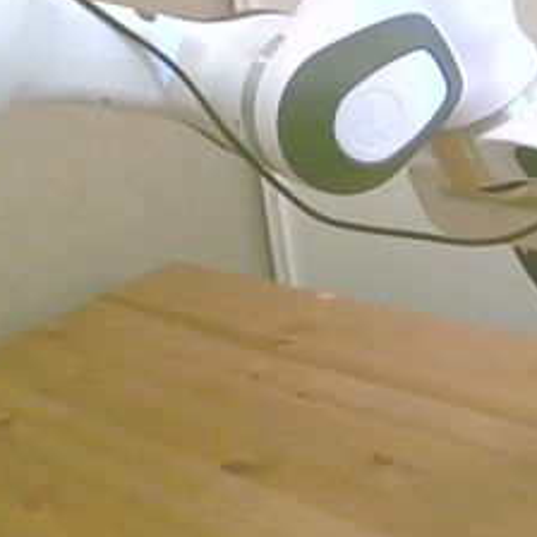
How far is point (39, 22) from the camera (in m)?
0.476
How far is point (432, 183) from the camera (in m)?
0.654
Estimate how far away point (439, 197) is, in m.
0.660
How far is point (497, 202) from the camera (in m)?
0.615
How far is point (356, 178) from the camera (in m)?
0.496
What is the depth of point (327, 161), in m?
0.487
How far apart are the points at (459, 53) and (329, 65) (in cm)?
8.3
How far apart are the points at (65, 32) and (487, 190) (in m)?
0.270
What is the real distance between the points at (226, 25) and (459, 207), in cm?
20.6
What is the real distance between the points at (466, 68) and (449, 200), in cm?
15.4
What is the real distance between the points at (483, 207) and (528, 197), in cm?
4.5
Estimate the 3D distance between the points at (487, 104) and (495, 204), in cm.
10.6
